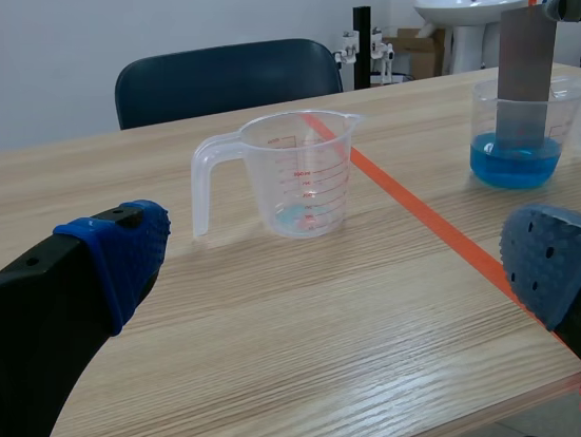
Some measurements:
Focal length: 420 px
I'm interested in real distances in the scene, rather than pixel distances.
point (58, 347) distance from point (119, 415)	7 inches
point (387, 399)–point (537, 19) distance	13 inches
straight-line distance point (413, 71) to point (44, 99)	81 inches
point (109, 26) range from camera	67 inches
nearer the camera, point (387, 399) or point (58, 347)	Point (58, 347)
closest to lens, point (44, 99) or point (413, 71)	Point (44, 99)
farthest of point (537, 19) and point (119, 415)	Point (537, 19)
